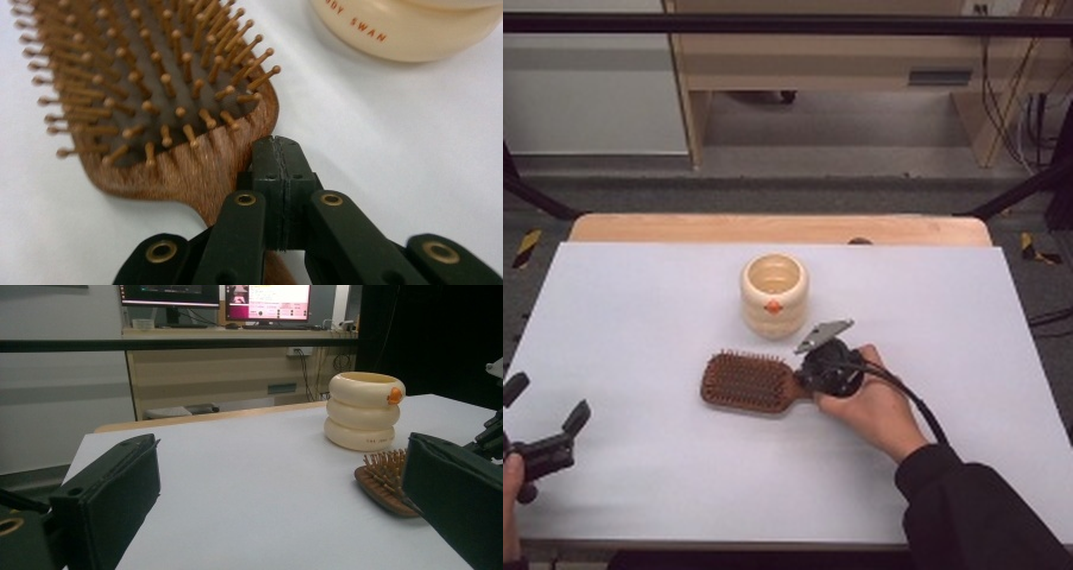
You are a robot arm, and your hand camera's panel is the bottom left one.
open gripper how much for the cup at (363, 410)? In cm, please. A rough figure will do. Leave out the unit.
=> 10
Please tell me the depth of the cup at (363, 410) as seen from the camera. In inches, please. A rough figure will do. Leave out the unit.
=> 14
